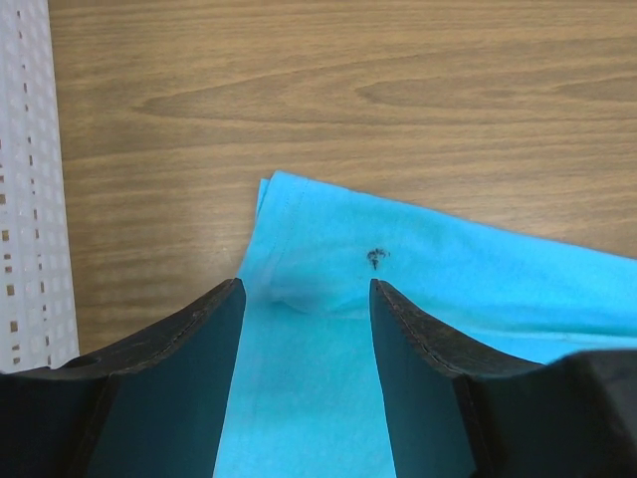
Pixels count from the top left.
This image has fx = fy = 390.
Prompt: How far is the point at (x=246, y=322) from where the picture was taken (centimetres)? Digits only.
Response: 21.1

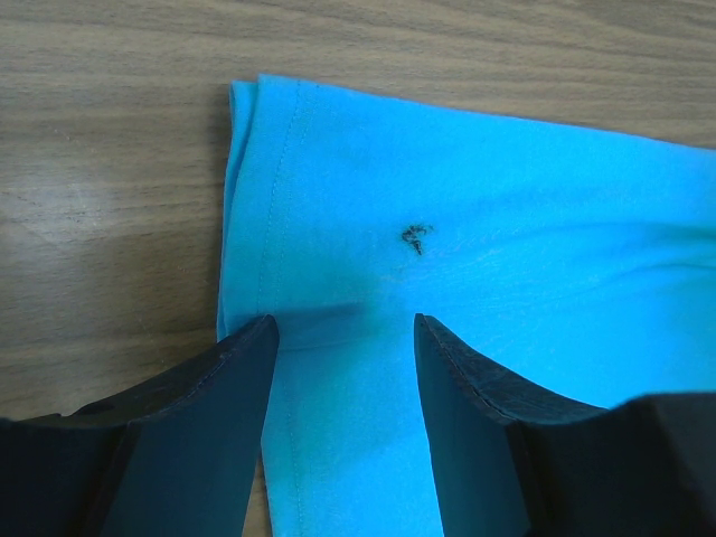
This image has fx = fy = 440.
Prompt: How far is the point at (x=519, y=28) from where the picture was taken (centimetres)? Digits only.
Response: 17.6

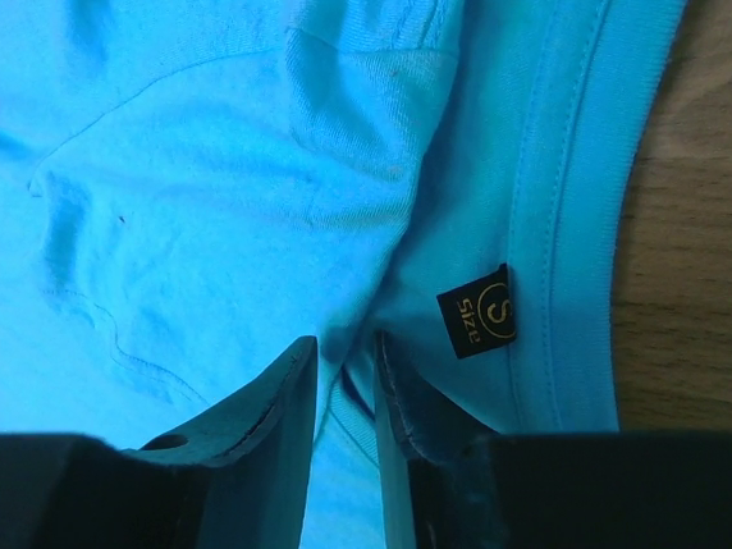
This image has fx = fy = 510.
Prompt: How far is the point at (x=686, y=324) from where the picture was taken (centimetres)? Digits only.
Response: 10.3

